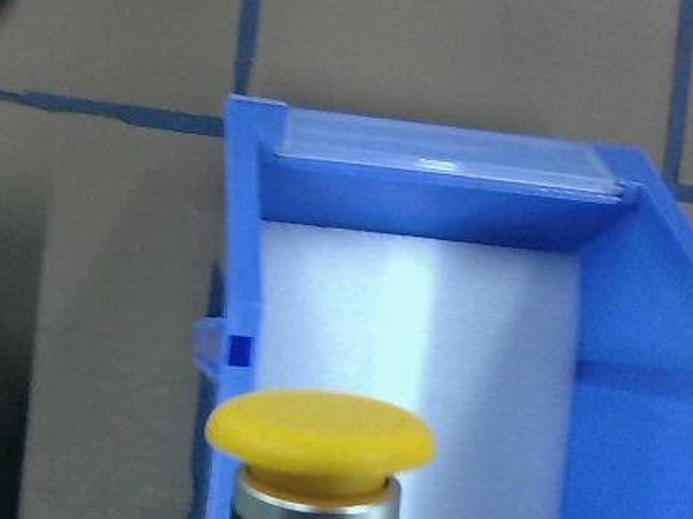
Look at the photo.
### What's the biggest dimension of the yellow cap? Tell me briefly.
I'd guess 4 cm.

